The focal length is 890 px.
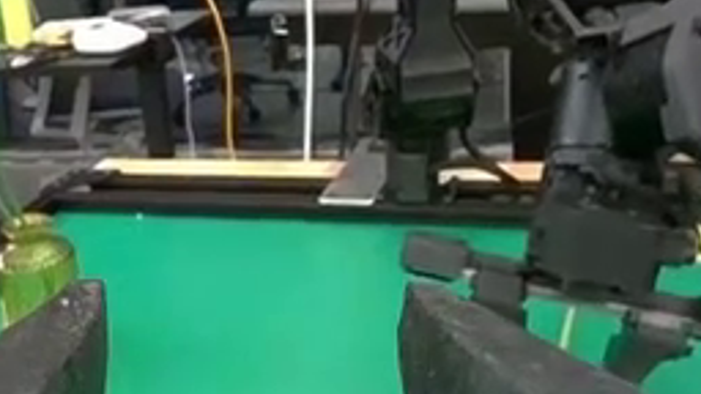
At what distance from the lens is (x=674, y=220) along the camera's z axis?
18.06 inches

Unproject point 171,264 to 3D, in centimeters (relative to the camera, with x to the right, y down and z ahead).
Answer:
(-15.8, 5.9, 76.3)

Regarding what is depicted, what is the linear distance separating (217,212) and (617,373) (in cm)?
48.2

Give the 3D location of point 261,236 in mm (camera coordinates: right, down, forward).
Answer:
(-84, 36, 813)

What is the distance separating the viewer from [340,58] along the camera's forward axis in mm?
1227

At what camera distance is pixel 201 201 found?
0.883 meters

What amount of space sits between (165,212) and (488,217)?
31.4cm

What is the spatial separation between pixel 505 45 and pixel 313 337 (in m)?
0.538

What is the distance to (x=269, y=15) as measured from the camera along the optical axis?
1293 millimetres

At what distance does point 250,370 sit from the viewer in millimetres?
601

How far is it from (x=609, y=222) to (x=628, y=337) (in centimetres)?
6.3

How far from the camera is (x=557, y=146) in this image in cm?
48.6

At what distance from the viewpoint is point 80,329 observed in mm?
84

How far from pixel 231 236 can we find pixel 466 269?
37.1 centimetres

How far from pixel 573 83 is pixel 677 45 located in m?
0.072

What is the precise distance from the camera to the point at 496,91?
1.066 metres

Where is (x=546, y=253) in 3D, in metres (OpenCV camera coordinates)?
(0.093, 0.027, 0.465)

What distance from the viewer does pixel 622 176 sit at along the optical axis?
0.463m
